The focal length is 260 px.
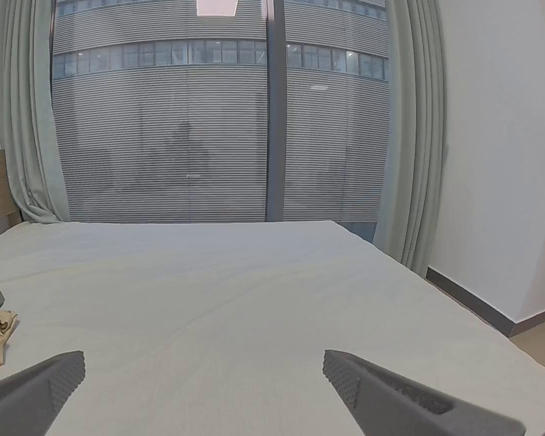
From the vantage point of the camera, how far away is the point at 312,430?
334 millimetres

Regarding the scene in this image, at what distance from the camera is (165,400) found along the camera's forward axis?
13.57 inches

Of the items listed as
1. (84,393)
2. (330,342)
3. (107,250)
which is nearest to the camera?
(84,393)

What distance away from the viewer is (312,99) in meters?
1.496

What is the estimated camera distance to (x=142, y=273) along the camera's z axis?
0.750 m

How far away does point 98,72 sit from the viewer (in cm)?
120.0

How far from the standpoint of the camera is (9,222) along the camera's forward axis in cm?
98.8

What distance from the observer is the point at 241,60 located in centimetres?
143.6

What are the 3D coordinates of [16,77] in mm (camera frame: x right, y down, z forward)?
(-1347, -825, 863)

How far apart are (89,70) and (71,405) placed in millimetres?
1702

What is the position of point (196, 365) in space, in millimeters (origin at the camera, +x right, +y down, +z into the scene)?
(-131, 282, 434)

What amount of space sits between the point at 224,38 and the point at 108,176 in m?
1.122

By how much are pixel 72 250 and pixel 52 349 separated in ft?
2.002

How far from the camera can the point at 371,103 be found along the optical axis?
5.225 feet

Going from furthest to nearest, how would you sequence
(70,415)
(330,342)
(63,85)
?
(63,85), (330,342), (70,415)

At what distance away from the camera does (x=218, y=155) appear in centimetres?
152.9

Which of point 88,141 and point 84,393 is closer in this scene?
point 84,393

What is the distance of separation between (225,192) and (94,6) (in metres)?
1.493

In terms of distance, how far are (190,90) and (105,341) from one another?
1414mm

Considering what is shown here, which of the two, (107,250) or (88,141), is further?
(88,141)

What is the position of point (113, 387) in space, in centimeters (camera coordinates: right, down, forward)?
(-25.8, 30.0, 33.8)

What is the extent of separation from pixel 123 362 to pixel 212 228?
918 millimetres

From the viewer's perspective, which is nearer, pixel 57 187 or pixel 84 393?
pixel 84 393
